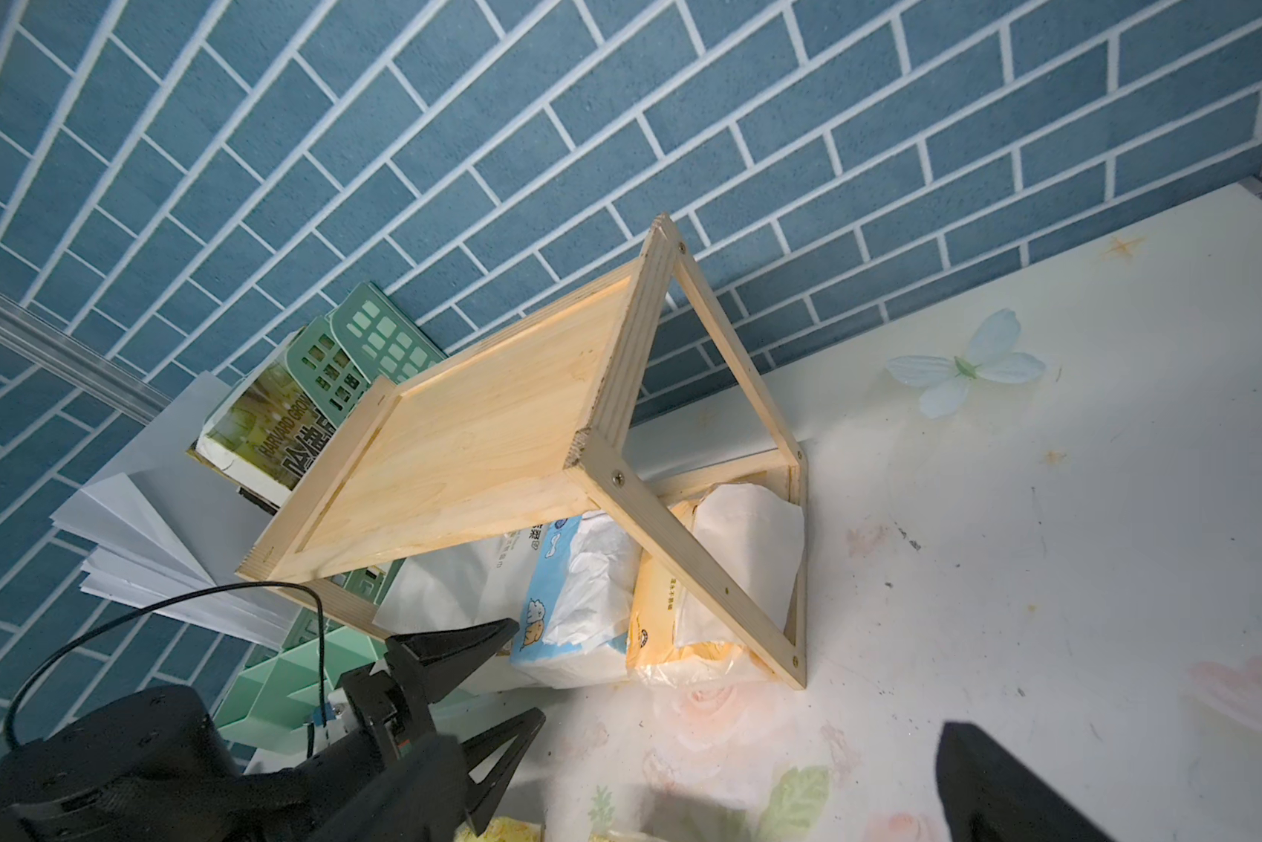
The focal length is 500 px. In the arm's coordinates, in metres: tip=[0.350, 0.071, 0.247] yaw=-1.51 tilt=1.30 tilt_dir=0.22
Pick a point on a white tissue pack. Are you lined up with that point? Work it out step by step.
White tissue pack: pixel (443, 580)
Going straight down, the gripper lands: below the picture
Offset right in the picture ≈ -0.307 m
Offset up in the picture ≈ 0.201 m
Picture right, in the arm's axes = (cos(yaw), sin(yaw)) = (cos(-1.51), sin(-1.51)) = (0.061, -0.998)
Picture up, in the arm's axes = (-sin(yaw), cos(yaw)) = (0.998, 0.061)
Move = offset right * picture right + offset up * picture up = -0.307 * (0.061, -0.998) + 0.201 * (0.998, 0.061) = (0.182, 0.319) m
Target = tip + move = (0.350, 0.071) + (0.182, 0.319) = (0.532, 0.390) m
Length of the move = sqrt(0.182^2 + 0.319^2) = 0.367 m
Lined up (within 0.02 m)? 0.367 >= 0.02, so no
